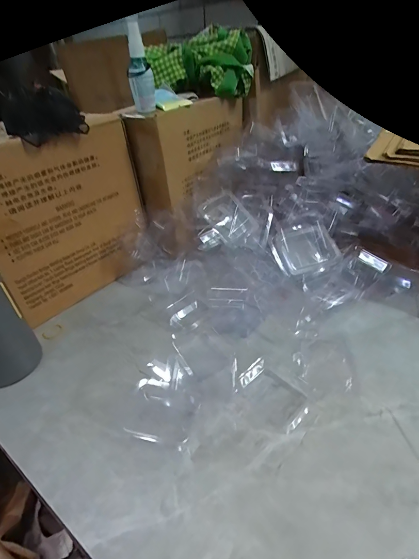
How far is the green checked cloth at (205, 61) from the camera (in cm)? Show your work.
Edges: (146, 61), (251, 61)
True span ≈ 20.2 cm
Span in pixels = 251 - 146 = 105 px
Focal length ≈ 320 px
Distance from the camera = focal length * true span / span in pixels = 320 * 20.2 / 105 = 61.6 cm
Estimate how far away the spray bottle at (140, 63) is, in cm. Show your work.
Edges: (127, 16), (149, 113)
True span ≈ 15.6 cm
Span in pixels = sqrt((149 - 127)^2 + (113 - 16)^2) = 99 px
Distance from the camera = focal length * true span / span in pixels = 320 * 15.6 / 99 = 50.4 cm
